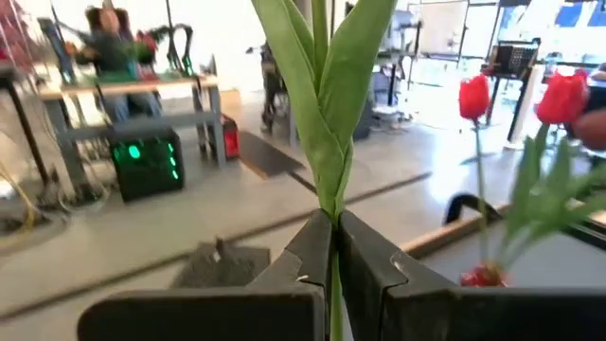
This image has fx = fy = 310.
[request] How long would the red tulip at pixel column 474, row 98 be if I held it up to a ruler? Roughly is fine. Reply in plain English.
[reply] From one end to the other, the red tulip at pixel column 474, row 98 is roughly 42 mm.
[request] What's the distance from my viewpoint to the red tulip at pixel column 474, row 98? Roughly is fine. Reply in plain English.
[reply] Along the camera's viewing axis, the red tulip at pixel column 474, row 98 is 311 mm out.
